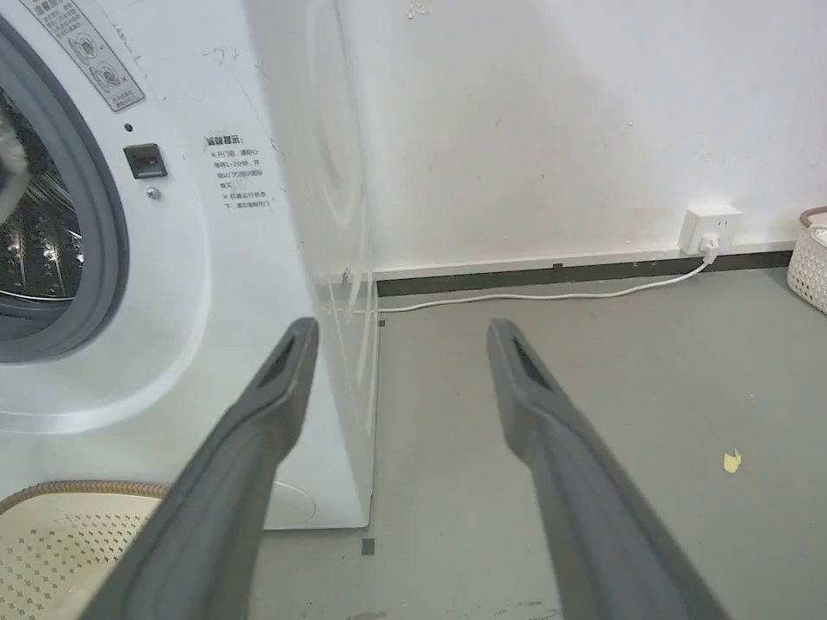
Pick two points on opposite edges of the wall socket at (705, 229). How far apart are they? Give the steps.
Physical span ≈ 10.8 cm
Edges: (681, 229), (738, 229)
Span in the image = 738 - 681 = 57 px
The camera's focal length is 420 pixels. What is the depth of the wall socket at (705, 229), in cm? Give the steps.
Distance = focal length · physical span / span in the image = 420 · 10.8 / 57 = 79.6 cm
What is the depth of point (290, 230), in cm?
28.2
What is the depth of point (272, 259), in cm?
29.5
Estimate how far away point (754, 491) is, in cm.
52.6
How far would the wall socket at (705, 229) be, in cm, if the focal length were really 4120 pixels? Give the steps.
Distance = focal length · physical span / span in the image = 4120 · 10.8 / 57 = 780.6 cm
